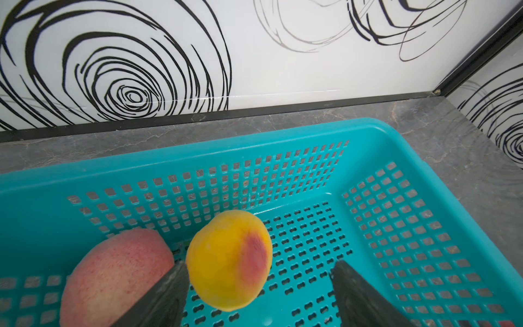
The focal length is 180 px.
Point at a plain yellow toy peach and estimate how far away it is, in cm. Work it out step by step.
Position in the image: (229, 252)
Edge pixels: (203, 228), (259, 291)
Size in pixels = √((259 − 203)² + (291 − 228)²) = 84 px
True size ≈ 6.5 cm
Distance = focal length × true size / size in pixels = 180 × 6.5 / 84 = 13.9 cm
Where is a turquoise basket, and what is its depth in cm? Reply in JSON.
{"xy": [346, 196], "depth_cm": 25.1}
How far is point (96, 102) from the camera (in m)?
0.27
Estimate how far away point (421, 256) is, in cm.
18.9
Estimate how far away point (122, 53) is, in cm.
23.3
